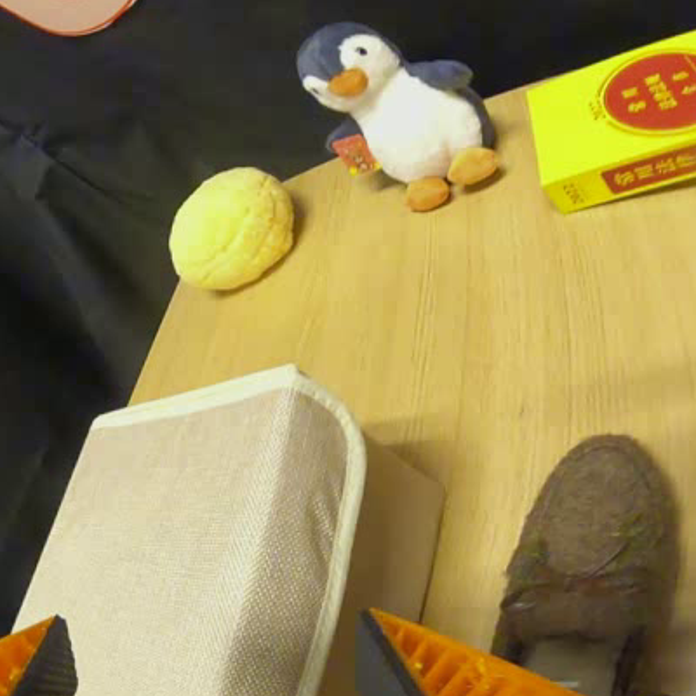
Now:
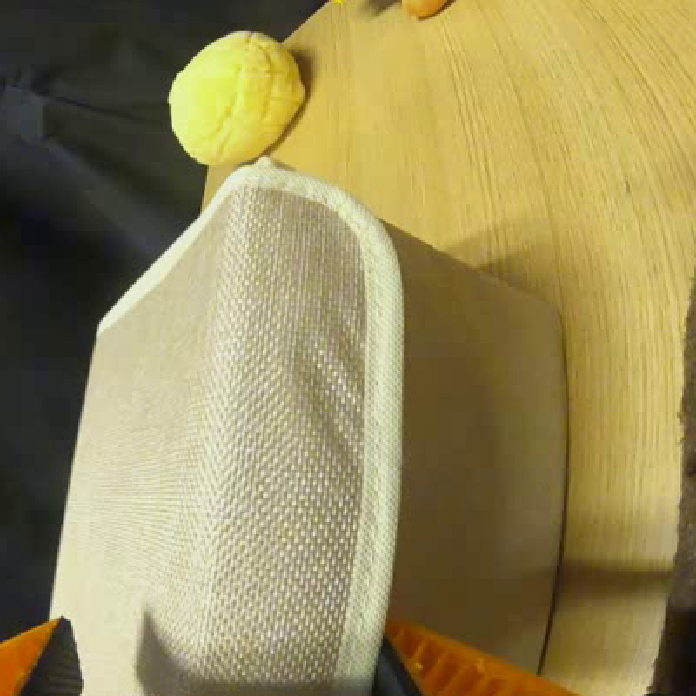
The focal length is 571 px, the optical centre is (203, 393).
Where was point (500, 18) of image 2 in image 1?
[480, 233]
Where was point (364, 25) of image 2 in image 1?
[364, 196]
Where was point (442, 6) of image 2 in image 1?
[438, 205]
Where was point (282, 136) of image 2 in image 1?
[261, 277]
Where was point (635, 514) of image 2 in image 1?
[468, 624]
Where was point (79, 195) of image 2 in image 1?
[50, 260]
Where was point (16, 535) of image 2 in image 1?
out of view
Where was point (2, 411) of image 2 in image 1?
out of view
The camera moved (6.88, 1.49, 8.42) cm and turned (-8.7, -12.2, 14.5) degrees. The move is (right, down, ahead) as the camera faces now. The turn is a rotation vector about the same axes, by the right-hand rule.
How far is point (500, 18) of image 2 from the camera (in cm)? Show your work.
Match in image 1: (480, 233)
Lens distortion: too large to triangulate
Depth by eye ≈ 27.7 cm
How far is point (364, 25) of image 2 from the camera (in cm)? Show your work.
Match in image 1: (364, 196)
Lens distortion: too large to triangulate
Depth by eye ≈ 43.1 cm
